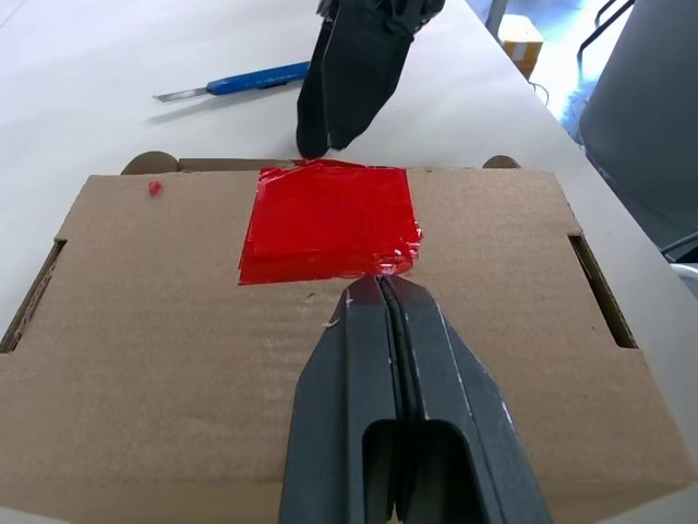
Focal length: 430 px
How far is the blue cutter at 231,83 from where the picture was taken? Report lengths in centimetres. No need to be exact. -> 26 centimetres
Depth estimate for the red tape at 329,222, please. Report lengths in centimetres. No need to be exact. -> 12 centimetres
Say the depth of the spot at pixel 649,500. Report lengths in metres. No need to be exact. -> 0.09 metres
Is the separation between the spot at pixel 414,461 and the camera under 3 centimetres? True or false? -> false
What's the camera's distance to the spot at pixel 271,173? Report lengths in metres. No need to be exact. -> 0.14 metres
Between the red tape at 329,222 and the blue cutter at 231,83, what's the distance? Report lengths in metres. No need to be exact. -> 0.18 metres
